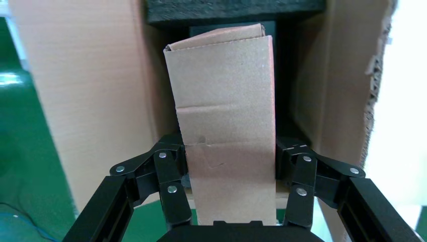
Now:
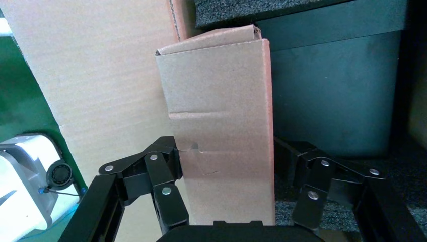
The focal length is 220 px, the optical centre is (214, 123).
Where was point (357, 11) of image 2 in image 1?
hidden
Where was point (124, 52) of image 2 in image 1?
[96, 32]
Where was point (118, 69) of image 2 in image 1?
[90, 43]
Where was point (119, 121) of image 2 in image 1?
[86, 82]
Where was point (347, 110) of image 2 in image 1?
hidden
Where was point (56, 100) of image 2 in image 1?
[37, 59]
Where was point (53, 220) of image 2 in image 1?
out of view
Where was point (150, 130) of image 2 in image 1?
[110, 92]
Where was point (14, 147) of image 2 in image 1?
out of view
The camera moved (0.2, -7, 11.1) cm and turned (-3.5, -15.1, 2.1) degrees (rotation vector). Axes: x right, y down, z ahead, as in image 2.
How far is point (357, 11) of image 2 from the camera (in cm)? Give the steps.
In image 1: hidden, so can't triangulate
Depth ≈ 23.2 cm
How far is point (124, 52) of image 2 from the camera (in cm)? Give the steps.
In image 1: (96, 32)
Lens distortion: small
Without the rotation = (96, 32) rotated by (3.5, 15.1, -2.1) degrees = (158, 29)
Shift in x = 158 − 124 = 34 px
Pixels from centre = 158 − 214 = -56 px
Depth = (focal length × move right − pixels from centre × move ahead) ÷ shift = (220 × 0.2 − (-56) × 11.1) ÷ 34 = (44 − (-621.6)) ÷ 34 = 665.6 ÷ 34 = 19.6 cm
